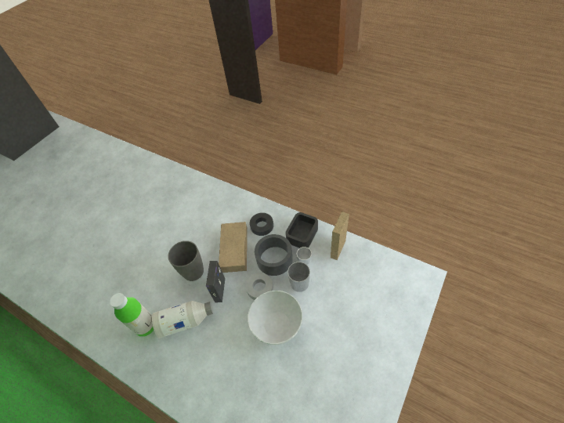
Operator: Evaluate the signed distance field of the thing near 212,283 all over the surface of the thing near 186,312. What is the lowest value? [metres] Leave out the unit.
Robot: 0.01
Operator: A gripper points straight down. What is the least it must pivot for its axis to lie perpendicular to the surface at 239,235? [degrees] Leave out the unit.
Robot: 0
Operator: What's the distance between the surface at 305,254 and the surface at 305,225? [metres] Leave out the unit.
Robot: 0.09
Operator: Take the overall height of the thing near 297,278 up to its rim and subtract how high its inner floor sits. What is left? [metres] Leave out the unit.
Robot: 0.06
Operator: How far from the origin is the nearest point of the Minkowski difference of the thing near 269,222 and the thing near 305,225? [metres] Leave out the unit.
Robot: 0.05
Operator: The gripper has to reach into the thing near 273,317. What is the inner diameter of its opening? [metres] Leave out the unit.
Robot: 0.12
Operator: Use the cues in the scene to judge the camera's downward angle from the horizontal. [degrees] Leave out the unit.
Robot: 53
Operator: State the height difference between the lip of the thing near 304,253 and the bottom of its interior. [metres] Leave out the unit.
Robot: 0.03
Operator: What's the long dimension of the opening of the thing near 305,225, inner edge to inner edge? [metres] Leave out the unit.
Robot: 0.07
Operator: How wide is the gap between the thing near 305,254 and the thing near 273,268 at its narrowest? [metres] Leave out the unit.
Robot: 0.01
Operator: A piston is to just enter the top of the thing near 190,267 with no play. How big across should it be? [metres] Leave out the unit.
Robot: 0.07
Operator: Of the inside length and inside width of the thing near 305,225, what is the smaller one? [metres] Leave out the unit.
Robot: 0.05
